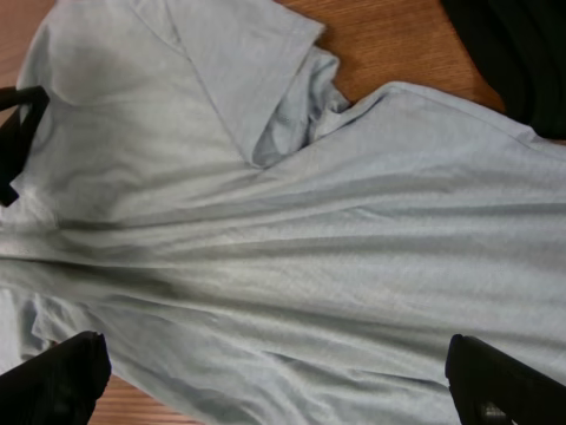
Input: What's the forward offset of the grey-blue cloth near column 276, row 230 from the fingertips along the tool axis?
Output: 20.0 centimetres
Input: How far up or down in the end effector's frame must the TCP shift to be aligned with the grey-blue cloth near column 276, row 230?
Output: Down 7.0 centimetres
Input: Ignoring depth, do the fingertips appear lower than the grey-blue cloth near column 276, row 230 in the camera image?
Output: Yes
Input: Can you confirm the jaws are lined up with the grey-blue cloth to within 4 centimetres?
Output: No
